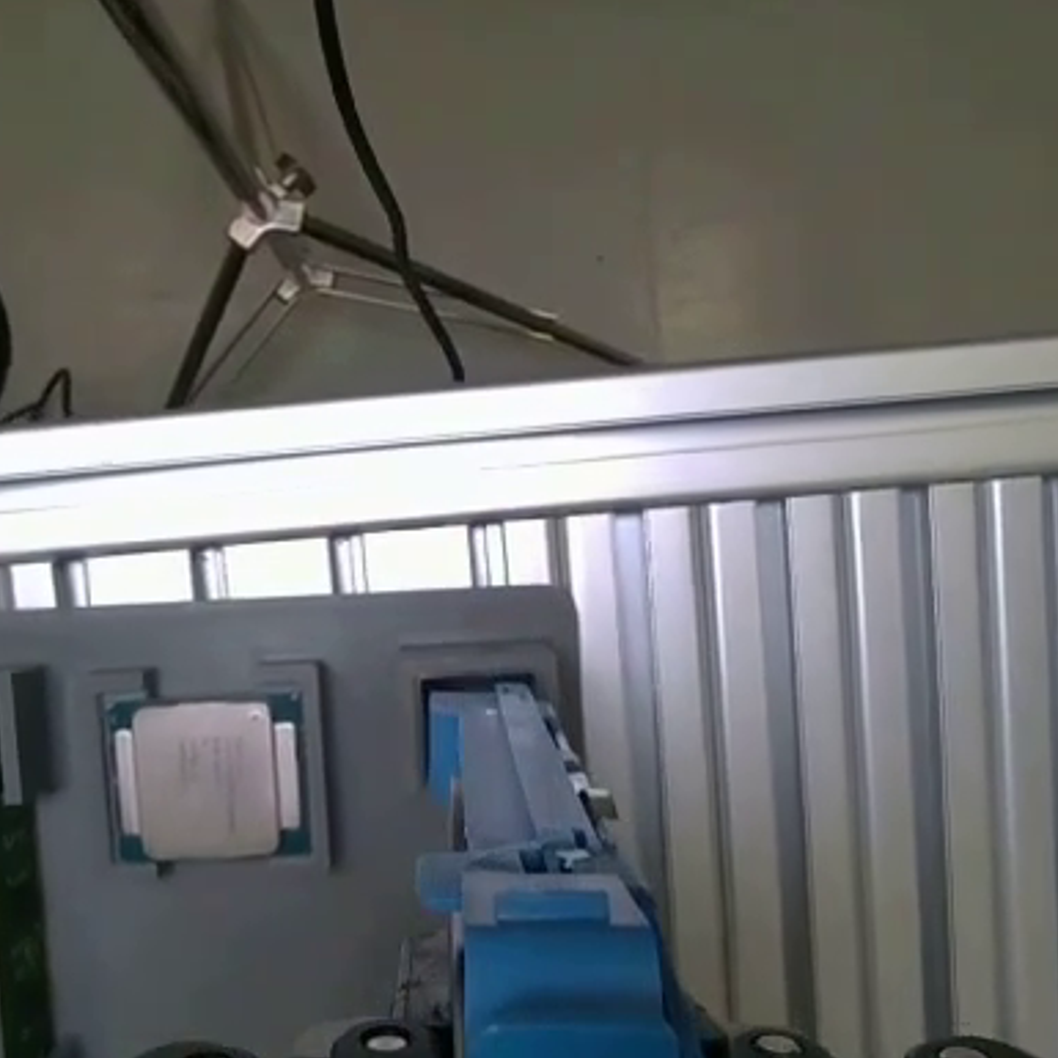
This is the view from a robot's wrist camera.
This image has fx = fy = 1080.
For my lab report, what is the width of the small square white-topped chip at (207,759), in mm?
~38 millimetres.
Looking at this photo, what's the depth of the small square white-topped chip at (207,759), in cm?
~28.9 centimetres.
